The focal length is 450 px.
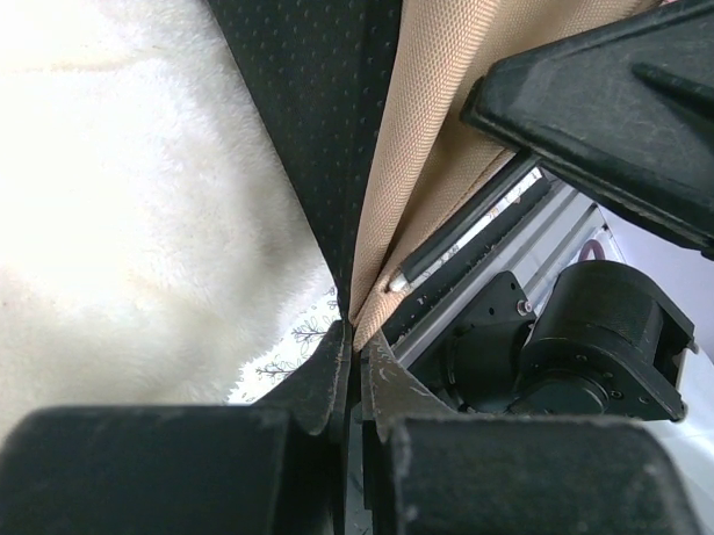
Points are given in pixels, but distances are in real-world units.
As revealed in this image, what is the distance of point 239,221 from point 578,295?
0.614 ft

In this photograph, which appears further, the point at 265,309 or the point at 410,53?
the point at 265,309

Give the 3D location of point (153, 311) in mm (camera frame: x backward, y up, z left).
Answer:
(-133, -13, 60)

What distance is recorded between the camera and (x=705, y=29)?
0.098 m

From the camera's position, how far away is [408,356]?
0.319 m

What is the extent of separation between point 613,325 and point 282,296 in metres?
0.168

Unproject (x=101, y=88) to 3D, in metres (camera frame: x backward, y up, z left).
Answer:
(-0.150, 0.059, 0.085)

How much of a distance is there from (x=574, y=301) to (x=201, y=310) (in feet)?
0.642

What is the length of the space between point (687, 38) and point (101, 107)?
0.162 meters

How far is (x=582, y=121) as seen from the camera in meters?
0.102

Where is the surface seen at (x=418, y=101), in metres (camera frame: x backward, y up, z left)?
(-0.101, 0.037, -0.014)

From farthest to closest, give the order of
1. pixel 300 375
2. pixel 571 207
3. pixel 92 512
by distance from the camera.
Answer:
pixel 571 207, pixel 300 375, pixel 92 512

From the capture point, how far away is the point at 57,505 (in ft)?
0.098

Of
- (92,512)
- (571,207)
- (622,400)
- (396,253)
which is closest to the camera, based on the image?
(92,512)

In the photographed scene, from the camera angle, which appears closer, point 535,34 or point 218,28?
point 535,34

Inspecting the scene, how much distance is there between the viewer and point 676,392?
223mm

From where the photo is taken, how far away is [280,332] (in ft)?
0.618

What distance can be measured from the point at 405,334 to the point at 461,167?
0.232 m

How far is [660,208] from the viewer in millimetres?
104

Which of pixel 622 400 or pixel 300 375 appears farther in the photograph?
pixel 622 400

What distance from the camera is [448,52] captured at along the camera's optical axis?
9.6cm

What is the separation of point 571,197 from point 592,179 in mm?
446

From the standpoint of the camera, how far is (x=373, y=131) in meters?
0.127
